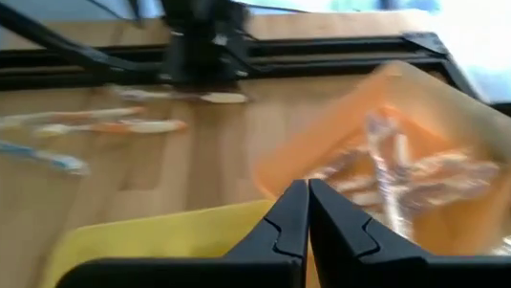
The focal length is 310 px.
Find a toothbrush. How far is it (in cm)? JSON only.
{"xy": [121, 127], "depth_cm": 39.2}
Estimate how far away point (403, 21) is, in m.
0.542
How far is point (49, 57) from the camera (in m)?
0.464
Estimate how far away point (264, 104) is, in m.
0.429
